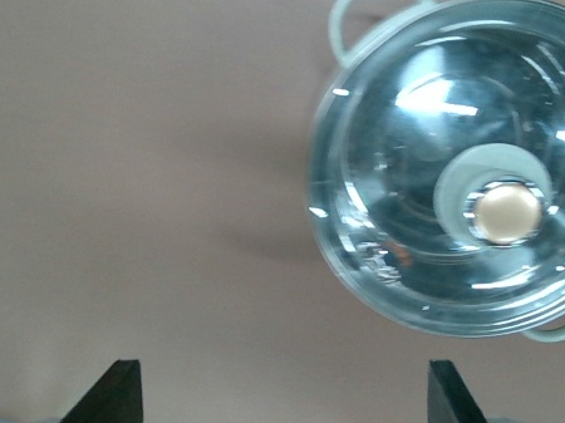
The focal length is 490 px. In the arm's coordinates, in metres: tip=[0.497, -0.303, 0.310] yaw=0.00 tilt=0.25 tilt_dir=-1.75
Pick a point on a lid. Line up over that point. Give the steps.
Lid: pixel (490, 152)
Going straight down, the gripper lands at: (313, 187)
Error right in the image: about 0.111 m
Error up in the image: about 0.033 m
Image right, in the arm's axes = (cos(yaw), sin(yaw)) = (cos(0.00), sin(0.00)) = (1.000, 0.000)
Image up, in the arm's axes = (-sin(yaw), cos(yaw)) = (0.000, 1.000)
Move = error right * image right + error up * image up = 0.111 * (1.000, 0.000) + 0.033 * (0.000, 1.000) = (0.111, 0.033) m
Goal = tip + move = (0.497, -0.303) + (0.111, 0.033) = (0.608, -0.270) m
Distance to move = sqrt(0.111^2 + 0.033^2) = 0.116 m
Already lined up (within 0.02 m)? 0.116 >= 0.02, so no
